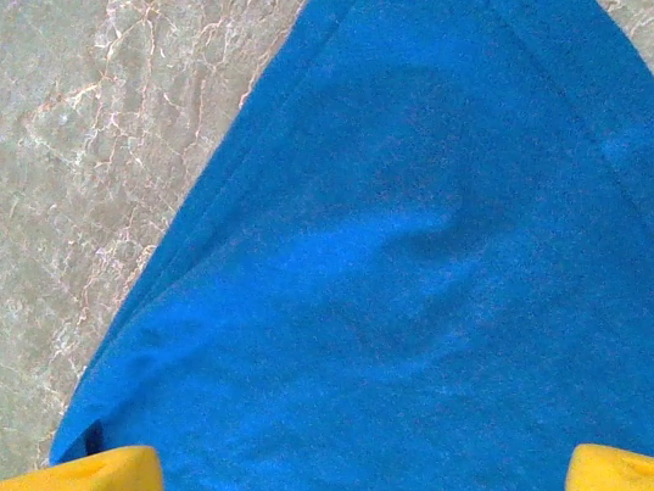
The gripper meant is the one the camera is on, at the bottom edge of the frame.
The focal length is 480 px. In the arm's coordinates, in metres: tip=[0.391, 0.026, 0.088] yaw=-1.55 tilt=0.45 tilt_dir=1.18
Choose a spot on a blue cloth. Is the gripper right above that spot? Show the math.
Blue cloth: pixel (450, 262)
Spot straight below the gripper: (447, 345)
Error right in the image ~ 0.000 m
Error up in the image ~ 0.027 m
Image right, in the arm's axes = (cos(yaw), sin(yaw)) = (cos(-1.55), sin(-1.55)) = (0.021, -1.000)
Image up, in the arm's axes = (-sin(yaw), cos(yaw)) = (1.000, 0.021)
Move = error right * image right + error up * image up = 0.000 * (0.021, -1.000) + 0.027 * (1.000, 0.021) = (0.027, 0.001) m
Target = tip + move = (0.391, 0.026) + (0.027, 0.001) = (0.418, 0.027) m
Length of the move = sqrt(0.027**2 + 0.001**2) = 0.027 m
Lined up (within 0.02 m)? 0.027 >= 0.02, so no
